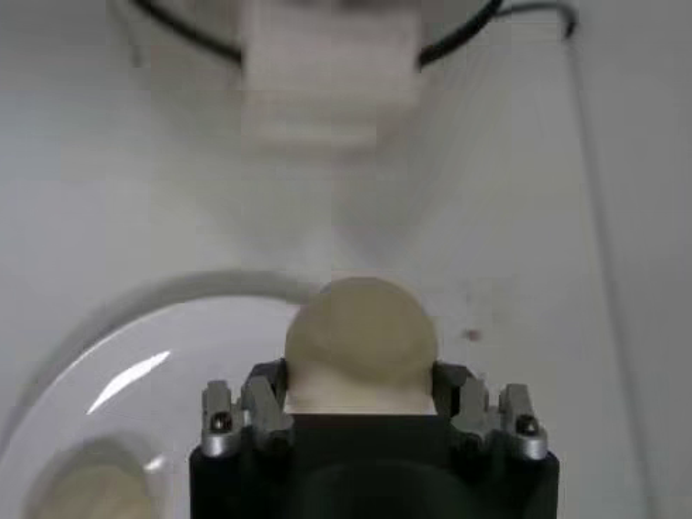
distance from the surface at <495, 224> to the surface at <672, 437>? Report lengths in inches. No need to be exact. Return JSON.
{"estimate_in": 10}

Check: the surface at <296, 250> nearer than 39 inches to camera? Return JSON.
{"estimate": true}

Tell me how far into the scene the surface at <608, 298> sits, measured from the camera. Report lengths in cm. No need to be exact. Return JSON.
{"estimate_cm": 48}

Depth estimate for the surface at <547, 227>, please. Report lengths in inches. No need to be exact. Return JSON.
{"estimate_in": 19}

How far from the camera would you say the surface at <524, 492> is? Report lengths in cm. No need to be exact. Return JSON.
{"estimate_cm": 13}

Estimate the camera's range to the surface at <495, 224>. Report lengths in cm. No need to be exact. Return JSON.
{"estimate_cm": 47}

